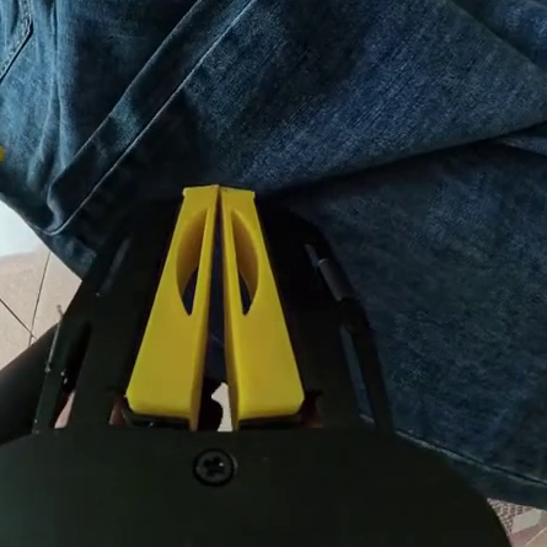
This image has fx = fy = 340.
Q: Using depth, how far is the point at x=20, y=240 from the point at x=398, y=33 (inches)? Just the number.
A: 50.0
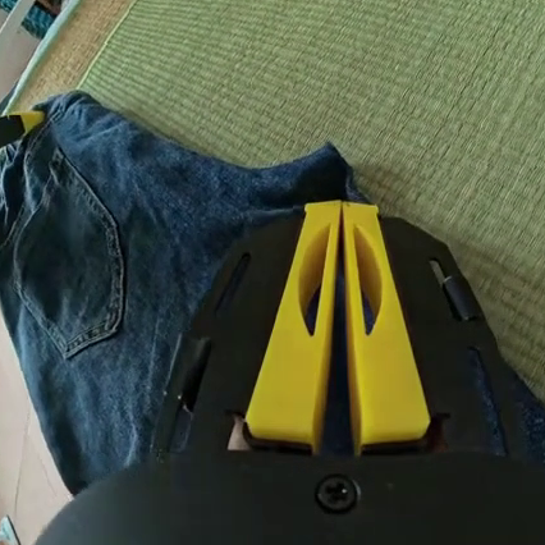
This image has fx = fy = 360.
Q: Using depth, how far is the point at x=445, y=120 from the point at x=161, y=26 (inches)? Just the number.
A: 15.4
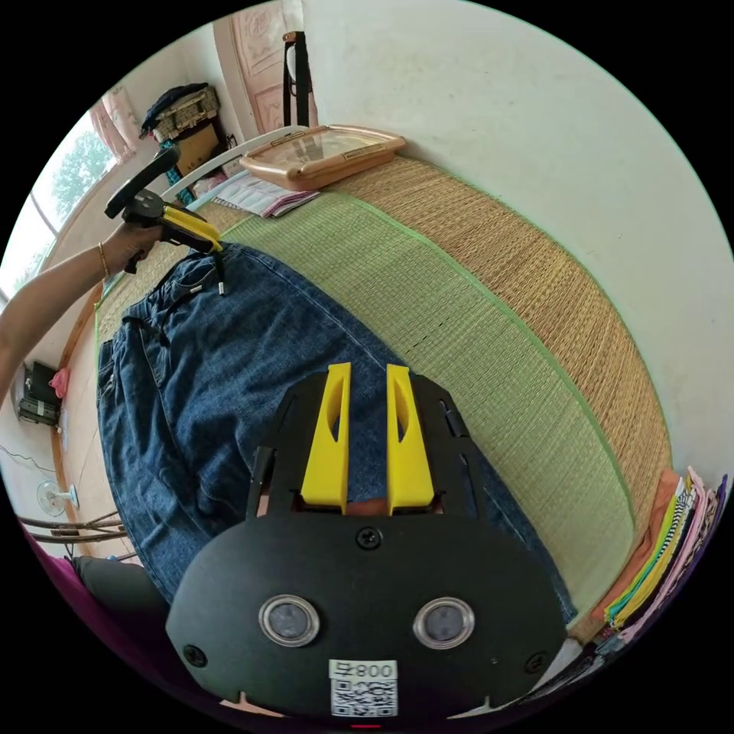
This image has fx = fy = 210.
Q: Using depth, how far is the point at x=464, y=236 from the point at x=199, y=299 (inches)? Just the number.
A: 21.6
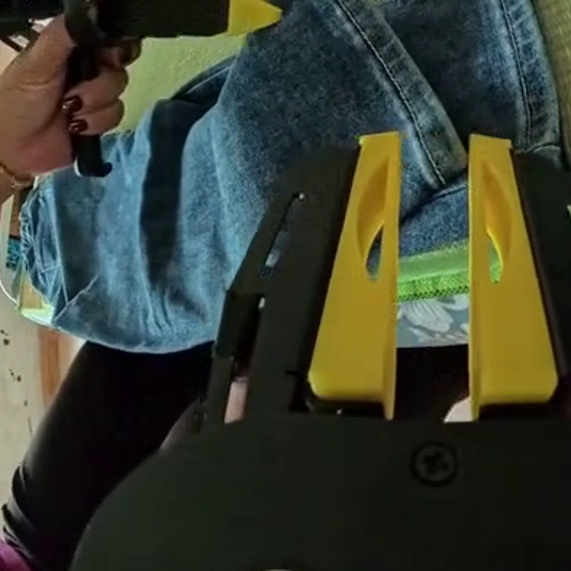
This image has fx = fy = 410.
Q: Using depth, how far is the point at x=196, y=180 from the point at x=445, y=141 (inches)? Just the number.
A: 12.4
